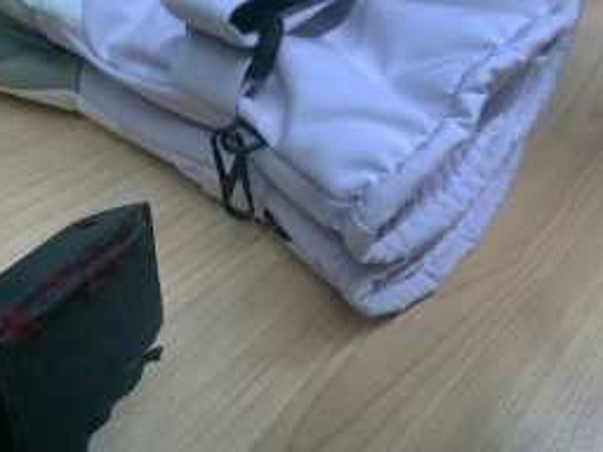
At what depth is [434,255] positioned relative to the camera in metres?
0.148

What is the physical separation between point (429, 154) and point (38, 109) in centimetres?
16.9

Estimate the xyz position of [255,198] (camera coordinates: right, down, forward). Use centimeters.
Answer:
(-1.3, -0.8, 15.5)

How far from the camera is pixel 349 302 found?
0.136 m

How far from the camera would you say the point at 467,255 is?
157mm

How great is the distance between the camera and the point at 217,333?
0.142m

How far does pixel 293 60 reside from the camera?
130 mm

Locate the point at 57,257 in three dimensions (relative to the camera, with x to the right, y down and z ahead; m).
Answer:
(-0.030, 0.004, 0.068)

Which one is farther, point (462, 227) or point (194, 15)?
point (462, 227)

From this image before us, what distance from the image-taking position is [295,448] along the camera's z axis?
120mm

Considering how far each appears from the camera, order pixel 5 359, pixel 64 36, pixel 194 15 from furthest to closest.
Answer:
pixel 64 36
pixel 194 15
pixel 5 359

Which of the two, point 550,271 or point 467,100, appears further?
point 550,271

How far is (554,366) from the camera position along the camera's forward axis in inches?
5.14

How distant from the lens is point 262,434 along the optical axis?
0.403 feet

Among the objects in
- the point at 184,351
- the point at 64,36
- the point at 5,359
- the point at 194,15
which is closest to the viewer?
the point at 5,359

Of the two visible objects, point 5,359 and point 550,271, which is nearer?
point 5,359

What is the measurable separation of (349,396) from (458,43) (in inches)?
3.87

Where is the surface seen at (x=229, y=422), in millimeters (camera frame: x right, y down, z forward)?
(-16, 46, 125)

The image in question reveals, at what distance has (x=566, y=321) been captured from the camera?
14.0 cm

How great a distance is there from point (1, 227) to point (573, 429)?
0.175 metres

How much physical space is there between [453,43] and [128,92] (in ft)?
0.356

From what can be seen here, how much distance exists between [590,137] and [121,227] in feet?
0.630

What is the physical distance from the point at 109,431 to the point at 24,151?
0.388 feet
